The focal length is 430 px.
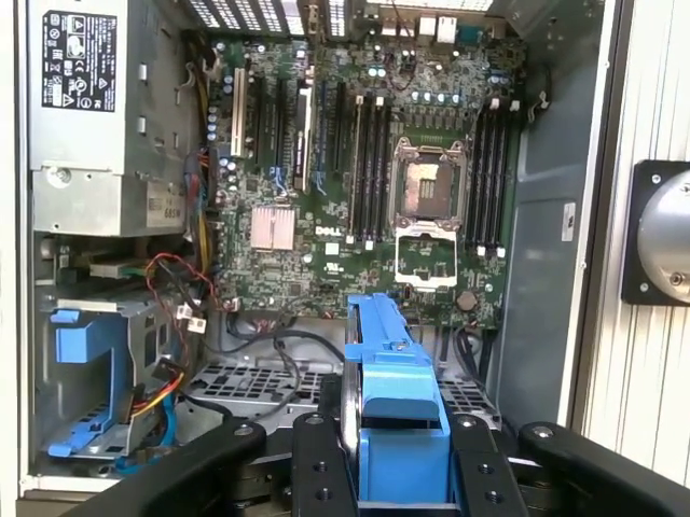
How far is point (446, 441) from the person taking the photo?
10.2 centimetres

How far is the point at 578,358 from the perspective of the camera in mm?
311

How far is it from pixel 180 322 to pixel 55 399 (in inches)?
4.48

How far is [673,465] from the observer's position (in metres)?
0.50

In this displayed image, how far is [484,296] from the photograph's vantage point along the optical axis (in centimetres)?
46.0

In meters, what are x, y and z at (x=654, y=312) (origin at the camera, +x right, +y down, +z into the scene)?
(0.360, 0.056, 0.489)

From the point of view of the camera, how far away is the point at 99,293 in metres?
0.34

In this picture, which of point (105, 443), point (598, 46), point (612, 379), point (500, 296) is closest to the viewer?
point (598, 46)

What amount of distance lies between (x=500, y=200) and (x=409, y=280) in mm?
127

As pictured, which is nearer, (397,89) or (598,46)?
(598,46)

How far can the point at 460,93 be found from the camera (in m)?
0.43

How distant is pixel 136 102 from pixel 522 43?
37.1cm

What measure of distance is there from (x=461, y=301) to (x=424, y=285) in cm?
4.5

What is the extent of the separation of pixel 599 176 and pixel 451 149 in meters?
0.16

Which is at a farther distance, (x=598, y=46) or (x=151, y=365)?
(x=151, y=365)

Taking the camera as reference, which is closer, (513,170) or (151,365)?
(151,365)

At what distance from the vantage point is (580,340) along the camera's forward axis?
0.31m

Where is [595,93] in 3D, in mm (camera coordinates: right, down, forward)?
(181, -124, 304)

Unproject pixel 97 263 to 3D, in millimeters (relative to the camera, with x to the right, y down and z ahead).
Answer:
(-212, -1, 364)

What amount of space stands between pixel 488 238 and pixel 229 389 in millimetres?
304

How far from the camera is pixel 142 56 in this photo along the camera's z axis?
12.29 inches

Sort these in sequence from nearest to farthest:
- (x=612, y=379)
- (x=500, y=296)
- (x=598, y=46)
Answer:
(x=598, y=46)
(x=500, y=296)
(x=612, y=379)

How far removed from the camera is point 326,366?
0.47m
